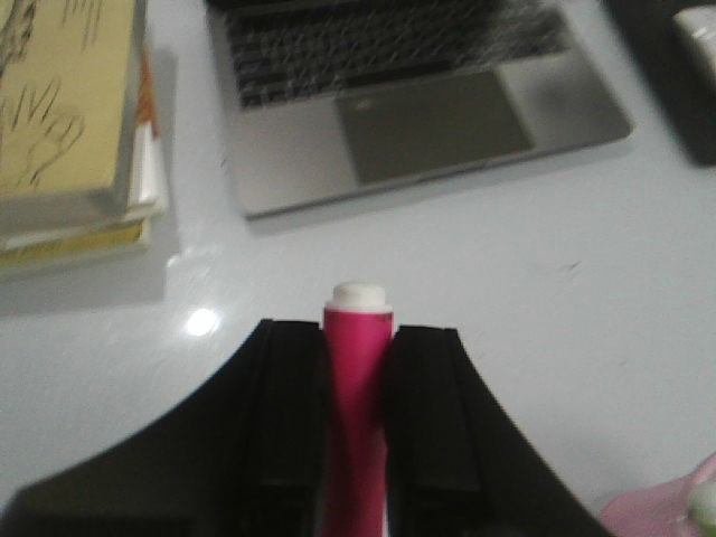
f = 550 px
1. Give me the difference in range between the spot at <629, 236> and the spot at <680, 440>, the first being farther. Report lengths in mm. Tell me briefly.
70 mm more distance.
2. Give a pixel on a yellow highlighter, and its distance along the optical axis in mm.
I can't find the yellow highlighter in this picture.
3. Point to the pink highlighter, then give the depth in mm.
<358, 380>, 110 mm
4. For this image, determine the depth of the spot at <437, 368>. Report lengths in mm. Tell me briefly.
Depth: 100 mm.
